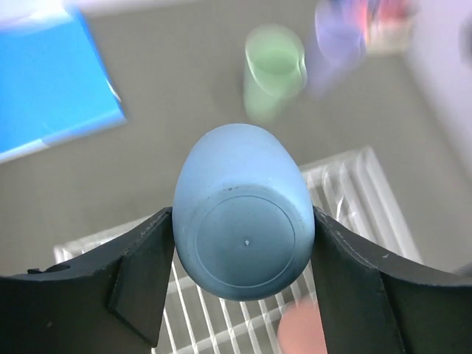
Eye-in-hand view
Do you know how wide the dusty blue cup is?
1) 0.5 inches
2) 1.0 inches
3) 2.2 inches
3)
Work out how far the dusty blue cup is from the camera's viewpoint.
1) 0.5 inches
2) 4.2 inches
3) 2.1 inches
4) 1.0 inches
2)
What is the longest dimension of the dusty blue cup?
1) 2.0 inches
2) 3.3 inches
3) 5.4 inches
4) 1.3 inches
2)
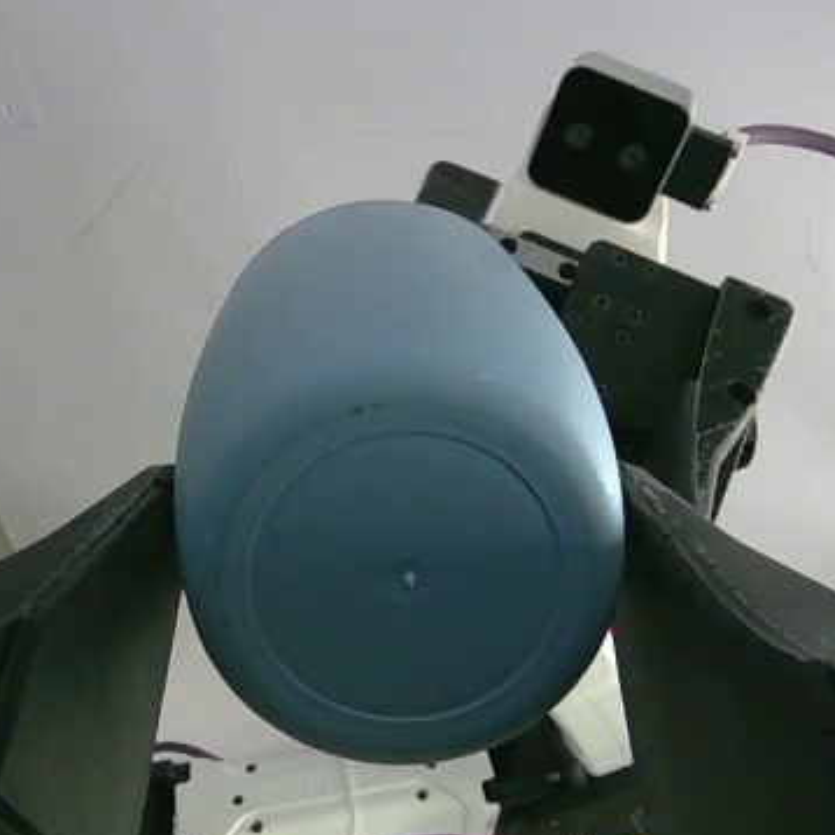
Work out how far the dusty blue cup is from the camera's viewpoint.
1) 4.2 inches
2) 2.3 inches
1)
